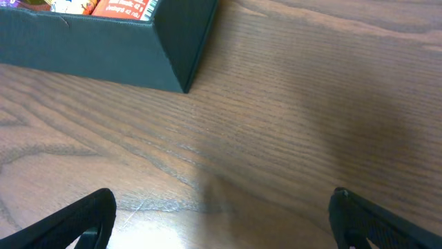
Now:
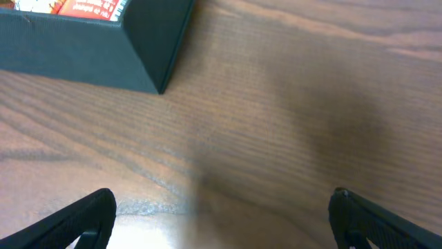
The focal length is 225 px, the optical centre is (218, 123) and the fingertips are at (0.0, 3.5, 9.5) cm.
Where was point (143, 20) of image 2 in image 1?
[172, 20]
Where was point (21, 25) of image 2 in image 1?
[59, 26]
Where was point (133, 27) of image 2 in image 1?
[162, 26]
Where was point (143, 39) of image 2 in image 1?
[171, 38]
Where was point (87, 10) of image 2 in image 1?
[119, 10]
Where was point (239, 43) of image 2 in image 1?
[264, 42]
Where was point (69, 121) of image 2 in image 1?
[98, 118]
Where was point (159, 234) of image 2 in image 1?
[184, 231]
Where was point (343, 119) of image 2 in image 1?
[373, 120]
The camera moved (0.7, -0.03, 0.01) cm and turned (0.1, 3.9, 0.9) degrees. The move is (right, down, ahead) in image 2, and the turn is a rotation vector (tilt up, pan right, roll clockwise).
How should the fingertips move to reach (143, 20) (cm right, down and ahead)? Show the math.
Same point in image 1: (172, 20)
Lens distortion: small
Without the rotation = (172, 20) rotated by (-0.1, -3.9, -0.9) degrees = (154, 20)
Parallax in x = 154 − 143 = 11 px
Pixels from centre = 154 − 218 = -64 px
Depth = (focal length × move right − pixels from centre × move ahead) ÷ parallax = (225 × 0.7 − (-64) × 0.01) ÷ 11 = (157.5 − (-0.64)) ÷ 11 = 158.14 ÷ 11 = 14.4 cm
Right of the camera = (x − centre x) × depth ÷ focal length = (143 − 218) × 14.4 ÷ 225 = -4.8 cm
Down from the camera = (y − centre y) × depth ÷ focal length = (20 − 123) × 14.4 ÷ 225 = -6.6 cm
Offset = (right, down, depth) − fingertips = (-4.8, -6.6, 14.4) − (0.0, 3.5, 9.5) = (-4.8, -10.1, 4.9) cm
Between the fingers? no
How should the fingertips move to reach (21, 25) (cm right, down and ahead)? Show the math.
Same point in image 1: (59, 26)
Lens distortion: small
Without the rotation = (59, 26) rotated by (-0.1, -3.9, -0.9) degrees = (33, 24)
Parallax in x = 33 − 21 = 12 px
Pixels from centre = 33 − 218 = -185 px
Depth = (focal length × move right − pixels from centre × move ahead) ÷ parallax = (225 × 0.7 − (-185) × 0.01) ÷ 12 = (157.5 − (-1.85)) ÷ 12 = 159.35 ÷ 12 = 13.3 cm
Right of the camera ≈ -11.8 cm
Down from the camera ≈ -5.9 cm
Offset = (right, down, depth) − fingertips = (-11.8, -5.9, 13.3) − (0.0, 3.5, 9.5) = (-11.8, -9.4, 3.8) cm
Between the fingers? no
